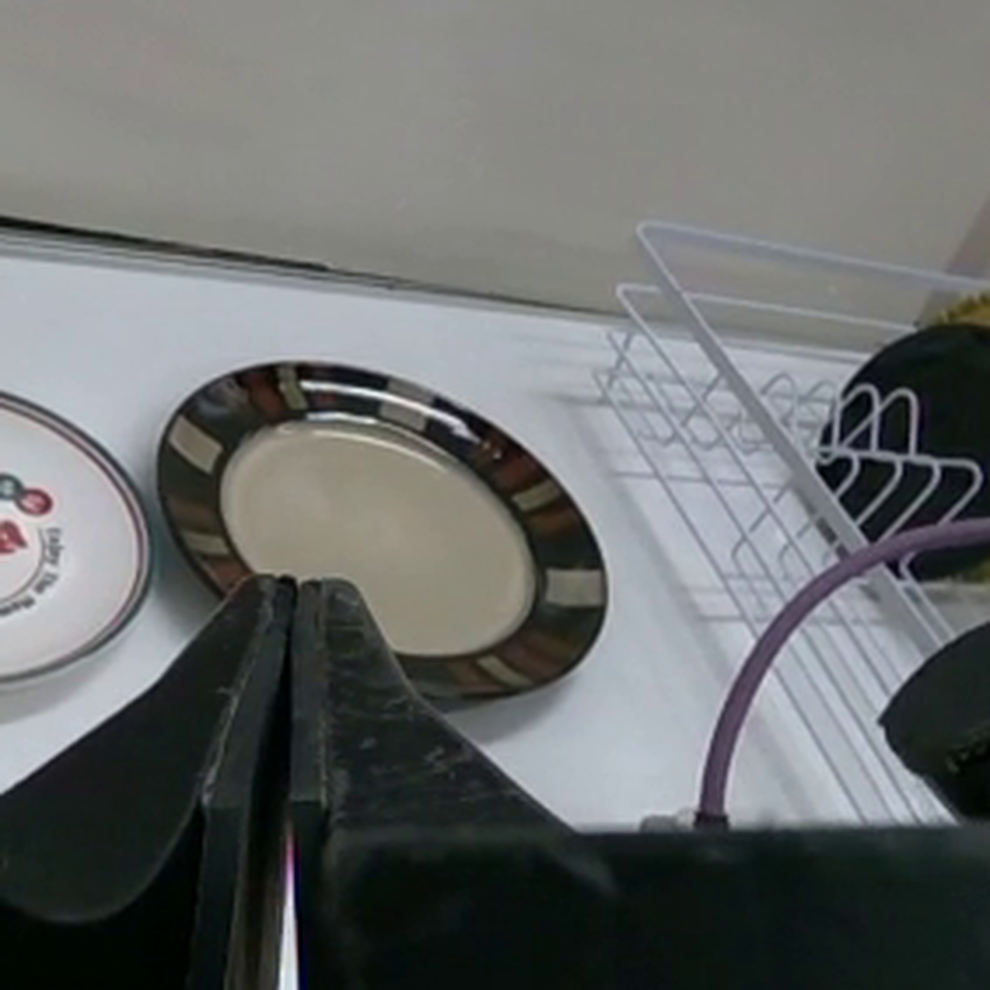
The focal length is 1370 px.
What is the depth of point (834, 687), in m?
0.697
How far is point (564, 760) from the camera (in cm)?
59.2
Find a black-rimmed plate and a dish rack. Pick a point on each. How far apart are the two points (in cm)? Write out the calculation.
Black-rimmed plate: pixel (302, 467), depth ≈ 67.3 cm
Dish rack: pixel (729, 369), depth ≈ 70.6 cm
Offset in the image plane ≈ 22.5 cm
Depth offset = 70.6 - 67.3 = 3.3 cm
Total distance = √(offset in the image plane² + depth offset²) = √(22.5² + 3.3²) = 22.7 cm
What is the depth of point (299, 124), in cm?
80.0
